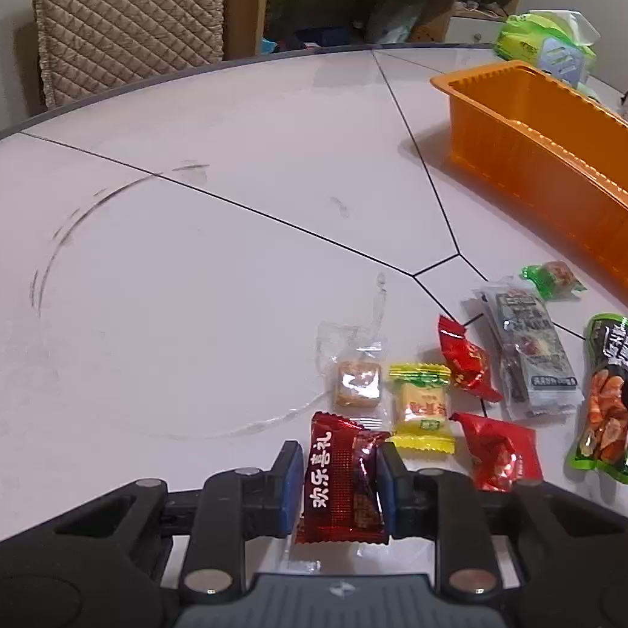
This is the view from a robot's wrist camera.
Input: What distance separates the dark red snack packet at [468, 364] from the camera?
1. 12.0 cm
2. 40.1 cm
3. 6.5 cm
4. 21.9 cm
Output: 4
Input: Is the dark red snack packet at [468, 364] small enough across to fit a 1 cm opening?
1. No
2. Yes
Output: 1
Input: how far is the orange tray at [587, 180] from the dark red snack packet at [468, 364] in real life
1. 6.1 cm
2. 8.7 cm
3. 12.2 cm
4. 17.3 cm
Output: 4
